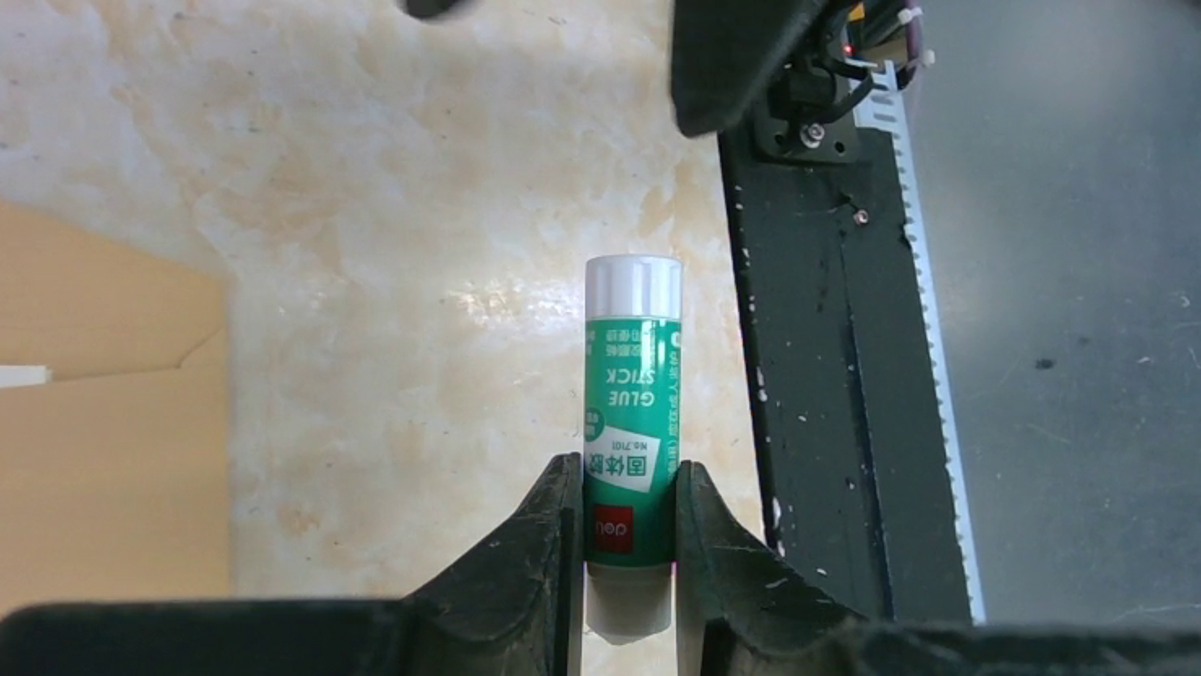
Q1. How wide is the green glue stick, so I know how far to open the claw?
A1. 0.7 in

Q2. What's the biggest dimension of the green glue stick?
A2. 2.9 in

